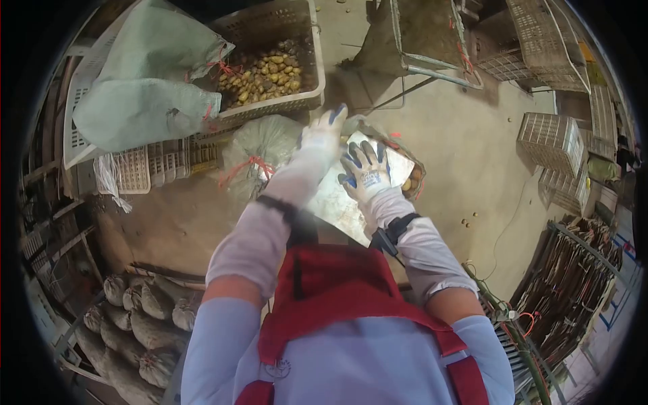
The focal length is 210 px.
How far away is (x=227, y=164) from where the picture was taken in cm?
47.5

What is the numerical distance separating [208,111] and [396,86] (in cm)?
101.8

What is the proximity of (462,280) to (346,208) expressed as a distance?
0.316 metres

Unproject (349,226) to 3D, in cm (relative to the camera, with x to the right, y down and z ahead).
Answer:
(3.9, 2.8, 49.1)

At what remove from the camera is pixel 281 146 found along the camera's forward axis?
0.473 metres

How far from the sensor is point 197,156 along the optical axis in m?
0.835

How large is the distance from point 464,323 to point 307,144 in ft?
1.325

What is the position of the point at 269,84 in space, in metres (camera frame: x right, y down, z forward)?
(-0.224, -0.458, 0.602)

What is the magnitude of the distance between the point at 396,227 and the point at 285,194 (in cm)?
23.3

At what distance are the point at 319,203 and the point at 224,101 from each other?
0.595 meters

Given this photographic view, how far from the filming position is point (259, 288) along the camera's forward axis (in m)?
0.248

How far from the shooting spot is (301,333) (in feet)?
0.665

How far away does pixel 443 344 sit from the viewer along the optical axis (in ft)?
0.554

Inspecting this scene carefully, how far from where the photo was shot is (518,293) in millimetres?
1453

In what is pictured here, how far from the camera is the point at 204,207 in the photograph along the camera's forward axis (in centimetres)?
115.7

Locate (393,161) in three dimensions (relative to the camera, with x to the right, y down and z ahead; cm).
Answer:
(14.9, -13.1, 48.6)

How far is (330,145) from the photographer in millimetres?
378
